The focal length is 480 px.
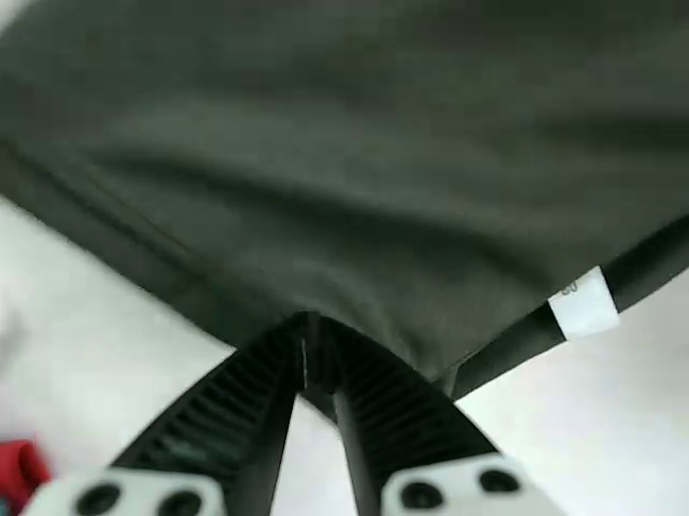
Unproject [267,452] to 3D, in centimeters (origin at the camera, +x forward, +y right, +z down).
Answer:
(9.4, -1.5, 3.7)

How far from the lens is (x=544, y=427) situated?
0.577 ft

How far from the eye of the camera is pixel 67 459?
172mm

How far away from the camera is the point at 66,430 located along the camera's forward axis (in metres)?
0.17

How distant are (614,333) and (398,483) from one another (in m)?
0.12

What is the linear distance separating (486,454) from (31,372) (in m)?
0.14

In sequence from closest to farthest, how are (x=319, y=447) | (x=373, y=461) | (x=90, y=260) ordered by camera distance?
(x=373, y=461), (x=90, y=260), (x=319, y=447)

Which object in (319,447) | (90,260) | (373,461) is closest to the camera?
(373,461)

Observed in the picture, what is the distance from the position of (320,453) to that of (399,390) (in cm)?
9.2

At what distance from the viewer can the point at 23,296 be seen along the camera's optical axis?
5.61 inches

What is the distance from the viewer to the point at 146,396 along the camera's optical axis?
0.528 ft

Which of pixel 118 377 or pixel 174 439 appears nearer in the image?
pixel 174 439

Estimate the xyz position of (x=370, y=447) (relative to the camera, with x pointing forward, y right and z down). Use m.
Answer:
(0.085, 0.005, 0.033)

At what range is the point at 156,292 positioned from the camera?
0.14 m

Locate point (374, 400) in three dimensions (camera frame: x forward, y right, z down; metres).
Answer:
(0.096, 0.006, 0.028)

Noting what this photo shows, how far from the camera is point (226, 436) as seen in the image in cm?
8.7

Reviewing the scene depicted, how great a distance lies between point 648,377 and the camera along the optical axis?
0.549 ft

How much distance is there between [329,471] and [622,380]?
0.11 meters

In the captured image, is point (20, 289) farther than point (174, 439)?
Yes

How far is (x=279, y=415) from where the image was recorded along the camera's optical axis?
4.04 inches

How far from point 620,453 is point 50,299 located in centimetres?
20.4

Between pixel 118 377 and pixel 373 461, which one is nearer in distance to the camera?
pixel 373 461

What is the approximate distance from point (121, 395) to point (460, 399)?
0.372 ft
